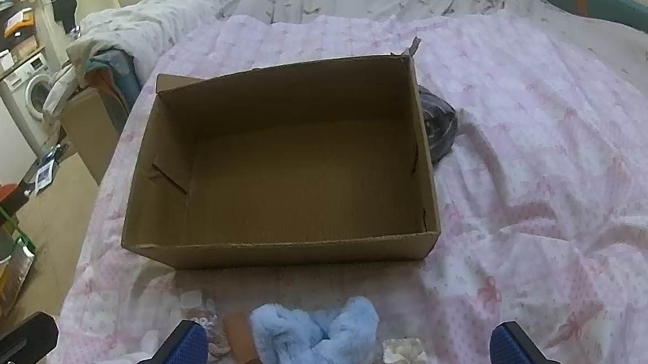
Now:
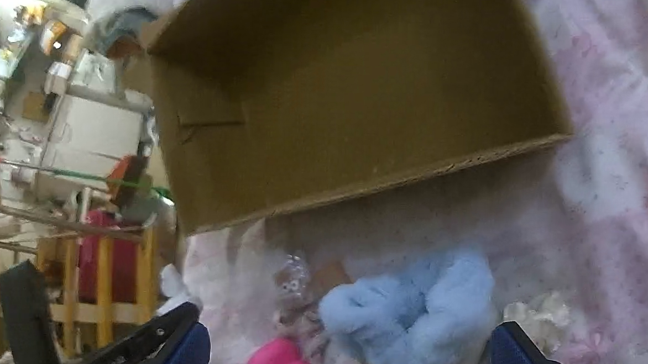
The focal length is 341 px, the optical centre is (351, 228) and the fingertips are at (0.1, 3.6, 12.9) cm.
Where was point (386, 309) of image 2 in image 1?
[301, 326]
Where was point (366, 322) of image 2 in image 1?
[289, 328]
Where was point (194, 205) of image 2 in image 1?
[139, 227]
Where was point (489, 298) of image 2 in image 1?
[375, 330]
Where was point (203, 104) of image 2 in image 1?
[170, 161]
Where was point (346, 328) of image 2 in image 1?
[274, 329]
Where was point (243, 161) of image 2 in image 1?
[177, 221]
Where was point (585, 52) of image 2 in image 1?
[452, 214]
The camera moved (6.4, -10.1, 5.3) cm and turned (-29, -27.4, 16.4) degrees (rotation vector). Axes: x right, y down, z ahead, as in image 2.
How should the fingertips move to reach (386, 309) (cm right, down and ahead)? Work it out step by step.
Match in image 1: (301, 326)
Lens distortion: small
With the camera's turn undone = (301, 326) rotated by (29, 27.4, -16.4) degrees = (475, 134)
Shift in y = 134 − 309 = -175 px
Pixels from centre = 134 − 228 = -94 px
Depth = (focal length × move down − pixels from centre × move ahead) / shift = (341 × (-10.1) − (-94) × 5.3) / (-175) = (-3444.1 − (-498.2)) / (-175) = -2945.9 / (-175) = 16.8 cm
Right of the camera = (x − centre x) × depth / focal length = (386 − 351) × 16.8 / 341 = 1.7 cm
Down from the camera = (y − centre y) × depth / focal length = (309 − 228) × 16.8 / 341 = 4.0 cm
From the fingertips = (right, down, depth) − fingertips = (1.7, 4.0, 16.8) − (0.1, 3.6, 12.9) = (1.6, 0.4, 3.9) cm
Would the fingertips close on that exact spot? no
